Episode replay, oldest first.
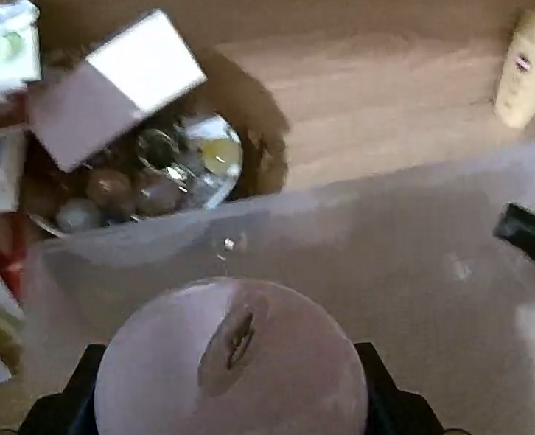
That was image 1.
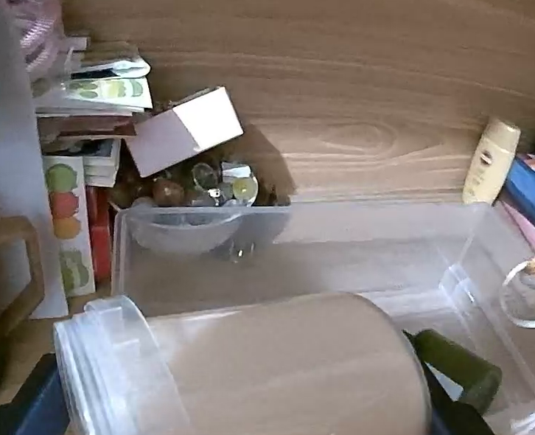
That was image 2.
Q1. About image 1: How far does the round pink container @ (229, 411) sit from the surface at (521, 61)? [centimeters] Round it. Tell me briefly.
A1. ~35 centimetres

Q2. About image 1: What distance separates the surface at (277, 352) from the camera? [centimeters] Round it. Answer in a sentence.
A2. The camera is 9 centimetres from the surface at (277, 352).

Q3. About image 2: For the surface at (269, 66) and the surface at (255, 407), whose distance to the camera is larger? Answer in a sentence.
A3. The surface at (269, 66) is farther.

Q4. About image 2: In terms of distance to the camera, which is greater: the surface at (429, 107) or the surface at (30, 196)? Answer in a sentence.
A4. I think the surface at (429, 107).

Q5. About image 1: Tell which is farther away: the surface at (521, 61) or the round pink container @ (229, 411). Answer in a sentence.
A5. The surface at (521, 61) is deeper.

